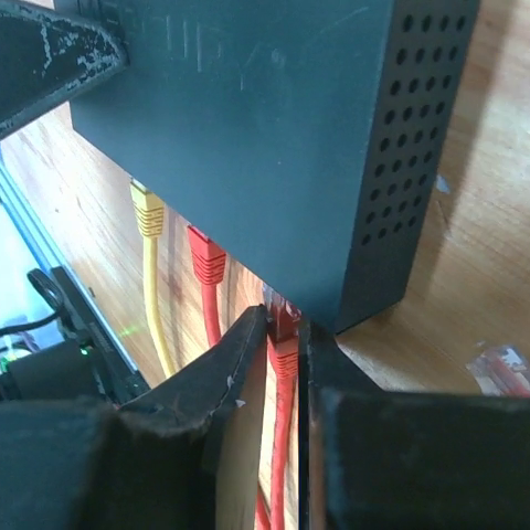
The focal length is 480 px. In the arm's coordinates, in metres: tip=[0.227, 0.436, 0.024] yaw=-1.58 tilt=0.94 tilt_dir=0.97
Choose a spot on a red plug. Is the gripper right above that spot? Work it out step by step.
Red plug: pixel (283, 345)
Where the gripper would land: (277, 319)
Gap right in the picture ≈ 0.003 m
Gap up in the picture ≈ -0.008 m
Picture right, in the arm's axes = (cos(yaw), sin(yaw)) = (cos(-1.58), sin(-1.58)) = (-0.009, -1.000)
Picture up, in the arm's axes = (-sin(yaw), cos(yaw)) = (1.000, -0.009)
Move = gap right * picture right + gap up * picture up = 0.003 * (-0.009, -1.000) + (-0.008) * (1.000, -0.009) = (-0.008, -0.003) m
Target = tip + move = (0.227, 0.436) + (-0.008, -0.003) = (0.219, 0.433) m
Length of the move = sqrt((-0.008)^2 + (-0.003)^2) = 0.009 m
Lined up (within 0.02 m)? 0.009 < 0.02, so yes
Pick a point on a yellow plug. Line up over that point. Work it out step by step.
Yellow plug: pixel (148, 210)
Where the gripper would land: (277, 319)
Gap right in the picture ≈ -0.074 m
Gap up in the picture ≈ 0.020 m
Picture right, in the arm's axes = (cos(yaw), sin(yaw)) = (cos(-1.58), sin(-1.58)) = (-0.009, -1.000)
Picture up, in the arm's axes = (-sin(yaw), cos(yaw)) = (1.000, -0.009)
Move = gap right * picture right + gap up * picture up = -0.074 * (-0.009, -1.000) + 0.020 * (1.000, -0.009) = (0.021, 0.074) m
Target = tip + move = (0.227, 0.436) + (0.021, 0.074) = (0.248, 0.510) m
Length of the move = sqrt(0.021^2 + 0.074^2) = 0.077 m
Lined up already (within 0.02 m)? 0.077 >= 0.02, so no
